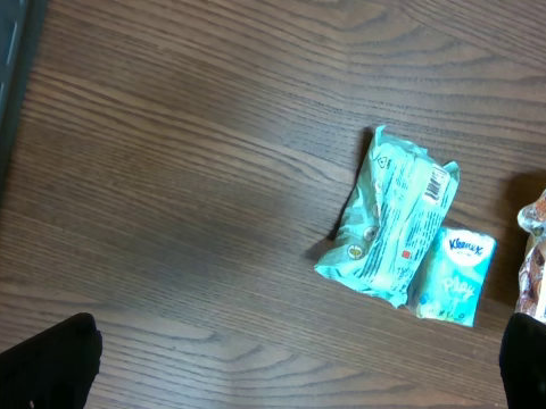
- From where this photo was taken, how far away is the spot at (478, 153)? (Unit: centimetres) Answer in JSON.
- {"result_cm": 29.8}
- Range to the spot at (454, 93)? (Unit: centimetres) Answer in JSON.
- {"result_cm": 29.0}
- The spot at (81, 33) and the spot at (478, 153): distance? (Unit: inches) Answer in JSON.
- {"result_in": 12.6}
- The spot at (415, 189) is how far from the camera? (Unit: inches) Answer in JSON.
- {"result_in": 10.8}
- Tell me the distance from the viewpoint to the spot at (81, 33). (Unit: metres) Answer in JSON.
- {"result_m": 0.270}
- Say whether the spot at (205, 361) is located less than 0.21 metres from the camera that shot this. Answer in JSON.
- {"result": false}
